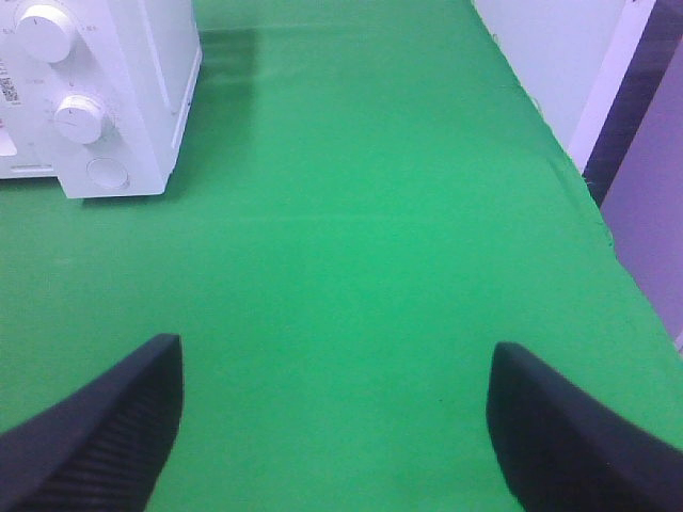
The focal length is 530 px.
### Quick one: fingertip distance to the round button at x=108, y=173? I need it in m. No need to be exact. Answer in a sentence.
The gap from the gripper tips to the round button at x=108, y=173 is around 0.44 m.

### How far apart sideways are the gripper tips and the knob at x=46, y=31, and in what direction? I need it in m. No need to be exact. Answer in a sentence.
The lateral move that lines the hand up with the knob at x=46, y=31 is 0.21 m to the left.

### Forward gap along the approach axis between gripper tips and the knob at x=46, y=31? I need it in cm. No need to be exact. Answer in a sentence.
The remaining forward travel before the fingers are even with the knob at x=46, y=31 is 32 cm.

